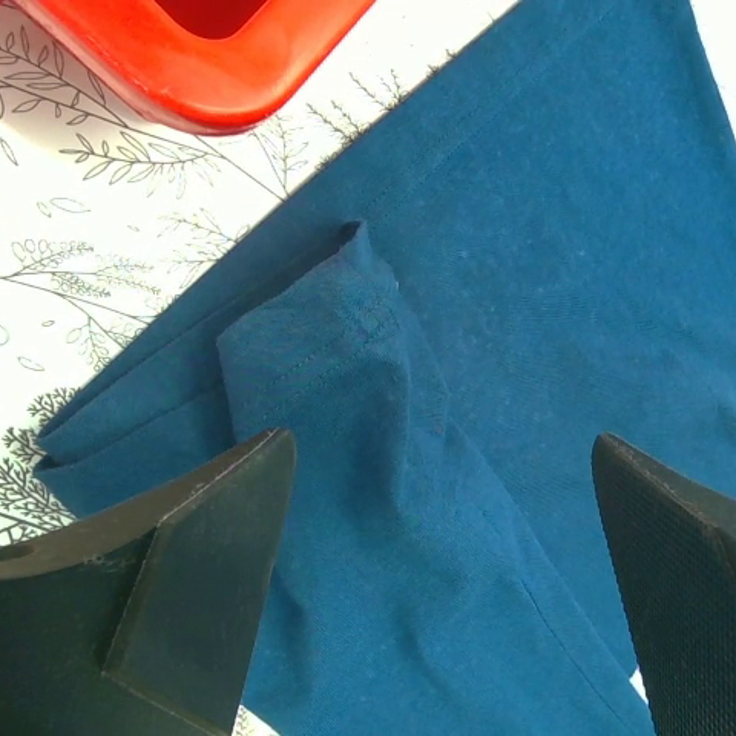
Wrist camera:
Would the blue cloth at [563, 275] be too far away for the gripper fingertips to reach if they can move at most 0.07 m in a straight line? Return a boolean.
True
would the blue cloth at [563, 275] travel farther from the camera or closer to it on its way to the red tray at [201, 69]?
Closer
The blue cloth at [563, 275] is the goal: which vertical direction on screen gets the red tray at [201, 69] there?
Down
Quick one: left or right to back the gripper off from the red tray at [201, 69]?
Right
